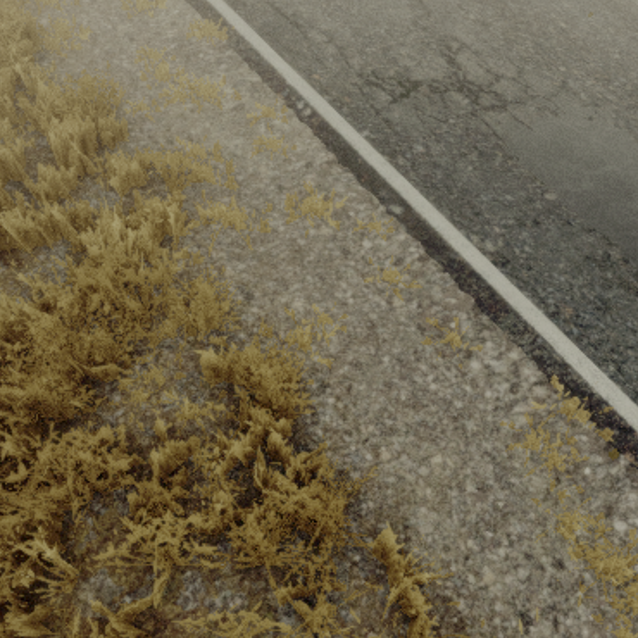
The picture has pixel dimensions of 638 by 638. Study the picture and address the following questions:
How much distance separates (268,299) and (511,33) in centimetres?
541

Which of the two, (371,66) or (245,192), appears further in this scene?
(371,66)

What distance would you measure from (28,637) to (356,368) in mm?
2631

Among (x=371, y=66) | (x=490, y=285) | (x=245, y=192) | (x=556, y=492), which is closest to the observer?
(x=556, y=492)

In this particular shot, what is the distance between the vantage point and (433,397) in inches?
160

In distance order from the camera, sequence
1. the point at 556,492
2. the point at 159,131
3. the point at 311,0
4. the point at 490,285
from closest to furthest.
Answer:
the point at 556,492 < the point at 490,285 < the point at 159,131 < the point at 311,0

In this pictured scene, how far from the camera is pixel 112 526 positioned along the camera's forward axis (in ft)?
10.8

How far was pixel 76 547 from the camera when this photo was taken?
3.22 m

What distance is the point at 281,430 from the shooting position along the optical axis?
3.58 meters

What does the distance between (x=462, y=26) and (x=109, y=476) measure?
698cm

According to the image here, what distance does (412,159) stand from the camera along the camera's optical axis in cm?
562

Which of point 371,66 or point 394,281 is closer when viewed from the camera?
point 394,281

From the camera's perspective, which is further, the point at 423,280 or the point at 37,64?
the point at 37,64

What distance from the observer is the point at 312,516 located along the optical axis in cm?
296

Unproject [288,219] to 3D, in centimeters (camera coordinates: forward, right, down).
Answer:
(507, -26, -86)

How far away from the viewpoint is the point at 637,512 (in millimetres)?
3577

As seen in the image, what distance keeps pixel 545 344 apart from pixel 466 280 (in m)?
0.87

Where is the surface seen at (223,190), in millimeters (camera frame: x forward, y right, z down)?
(5300, -873, -1158)

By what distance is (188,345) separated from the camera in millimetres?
4141

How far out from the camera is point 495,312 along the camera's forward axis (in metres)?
4.56

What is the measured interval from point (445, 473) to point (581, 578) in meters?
1.05

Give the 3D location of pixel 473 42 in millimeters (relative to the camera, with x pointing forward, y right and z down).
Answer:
(7169, 1943, -3397)

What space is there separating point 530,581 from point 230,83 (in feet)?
18.8
